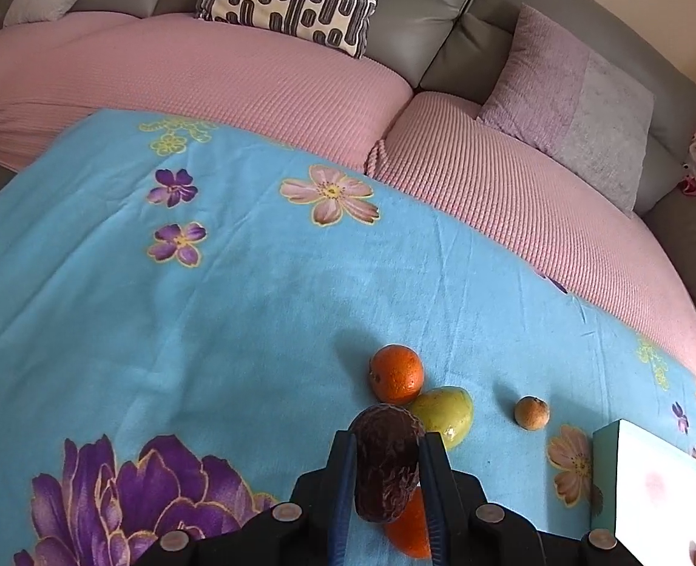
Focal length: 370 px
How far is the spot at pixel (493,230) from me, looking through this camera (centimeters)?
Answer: 42 cm.
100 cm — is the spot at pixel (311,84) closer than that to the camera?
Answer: Yes.
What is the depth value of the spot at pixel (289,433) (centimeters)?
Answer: 18 cm.
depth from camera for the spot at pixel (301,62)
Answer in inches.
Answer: 21 in.
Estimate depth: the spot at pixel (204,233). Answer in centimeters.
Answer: 25 cm.
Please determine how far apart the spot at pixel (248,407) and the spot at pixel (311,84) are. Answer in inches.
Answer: 19 in.
